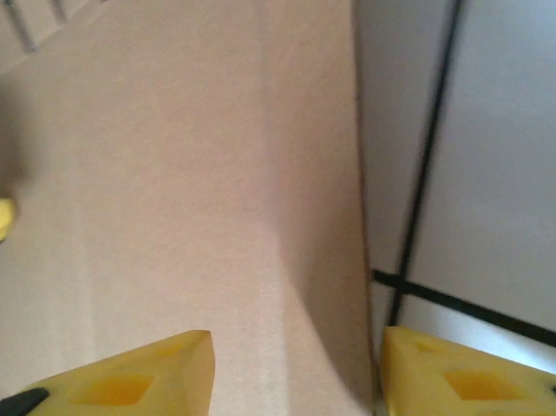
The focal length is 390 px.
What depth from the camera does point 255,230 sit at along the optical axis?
147 mm

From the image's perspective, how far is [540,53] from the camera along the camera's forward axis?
88mm

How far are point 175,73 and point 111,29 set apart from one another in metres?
0.059

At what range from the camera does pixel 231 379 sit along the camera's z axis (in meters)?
0.163

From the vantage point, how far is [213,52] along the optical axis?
0.154 meters

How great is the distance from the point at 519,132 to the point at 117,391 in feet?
0.345

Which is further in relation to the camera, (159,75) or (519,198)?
(159,75)

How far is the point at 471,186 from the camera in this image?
99 mm

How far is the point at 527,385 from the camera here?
0.203 ft

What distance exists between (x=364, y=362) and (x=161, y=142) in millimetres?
128

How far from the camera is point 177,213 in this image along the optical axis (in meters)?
0.177

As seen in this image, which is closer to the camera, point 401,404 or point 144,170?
point 401,404

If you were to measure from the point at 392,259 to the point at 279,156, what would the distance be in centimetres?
5.3

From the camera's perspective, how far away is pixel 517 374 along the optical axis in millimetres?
65

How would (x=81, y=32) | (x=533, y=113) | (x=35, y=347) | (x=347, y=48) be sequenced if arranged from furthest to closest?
(x=35, y=347), (x=81, y=32), (x=347, y=48), (x=533, y=113)

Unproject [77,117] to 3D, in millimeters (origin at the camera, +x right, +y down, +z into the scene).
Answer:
(-117, -53, 228)

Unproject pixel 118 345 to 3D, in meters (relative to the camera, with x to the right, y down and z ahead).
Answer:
(-0.090, 0.077, 0.219)

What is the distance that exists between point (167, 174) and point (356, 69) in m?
0.100

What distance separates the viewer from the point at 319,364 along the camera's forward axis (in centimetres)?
13.4

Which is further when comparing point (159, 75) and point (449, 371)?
point (159, 75)

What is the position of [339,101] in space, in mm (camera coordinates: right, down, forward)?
(19, -34, 121)

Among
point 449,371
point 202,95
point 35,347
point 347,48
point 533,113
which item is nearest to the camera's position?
point 449,371

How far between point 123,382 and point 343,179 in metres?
0.082
